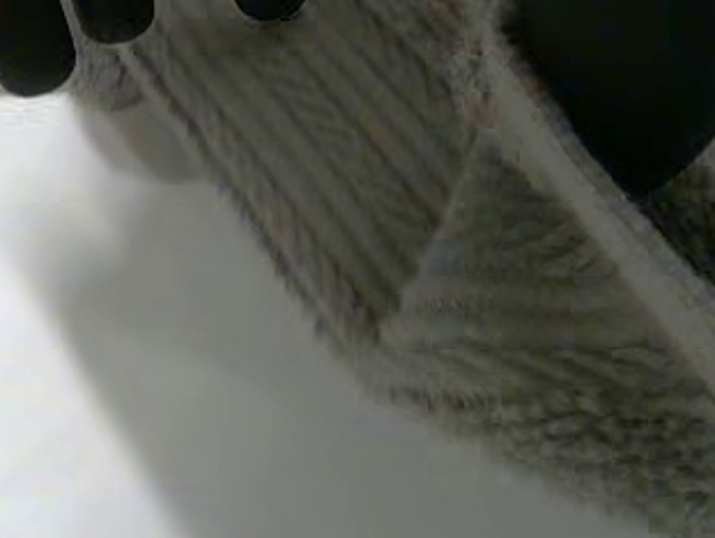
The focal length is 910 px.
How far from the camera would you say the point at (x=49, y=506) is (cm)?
15.3cm
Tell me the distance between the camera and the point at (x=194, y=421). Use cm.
15.3cm
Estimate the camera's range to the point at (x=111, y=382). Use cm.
16.6cm
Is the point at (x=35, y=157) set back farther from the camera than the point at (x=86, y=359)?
yes
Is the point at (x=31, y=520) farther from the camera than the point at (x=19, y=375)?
no
